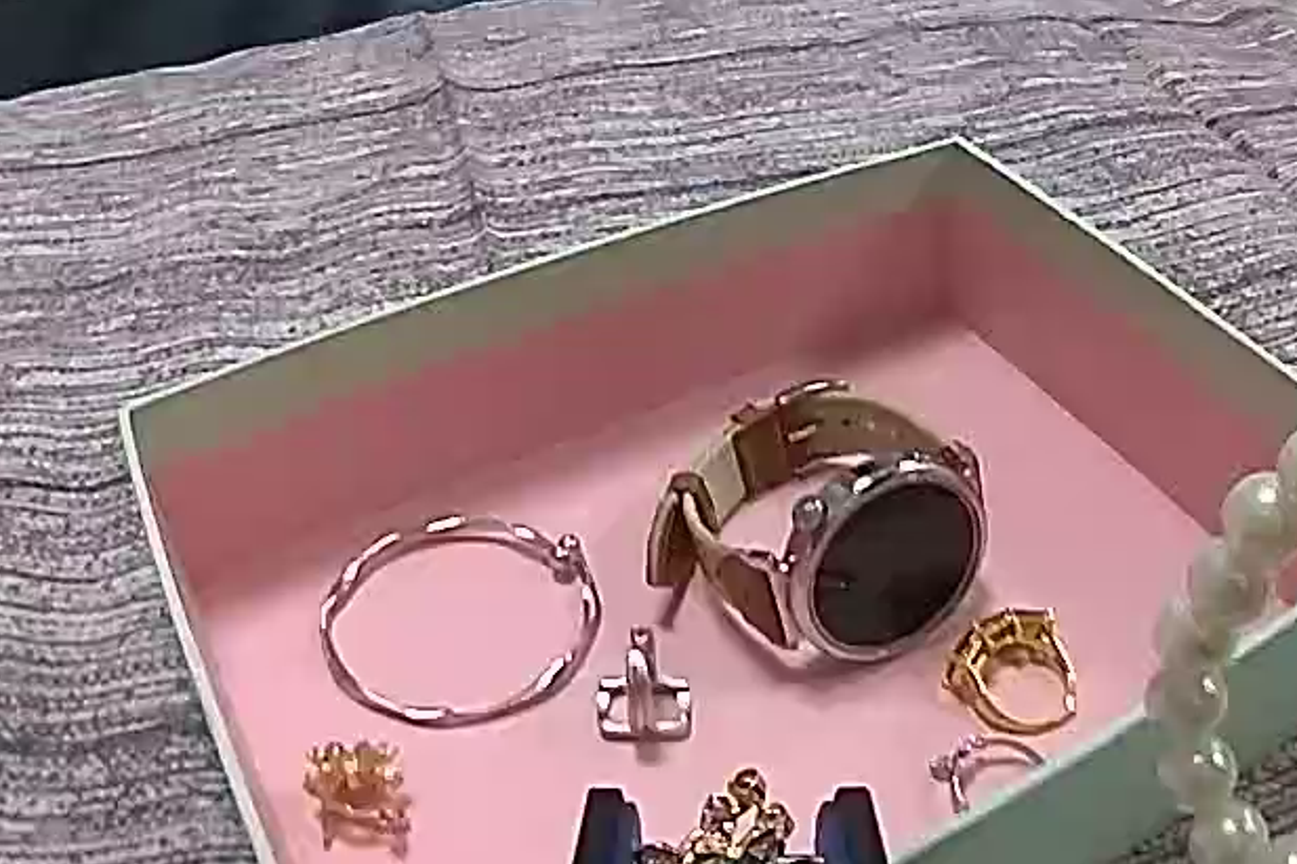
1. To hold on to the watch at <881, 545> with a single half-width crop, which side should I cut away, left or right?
left
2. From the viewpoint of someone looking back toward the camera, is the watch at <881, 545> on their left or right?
left
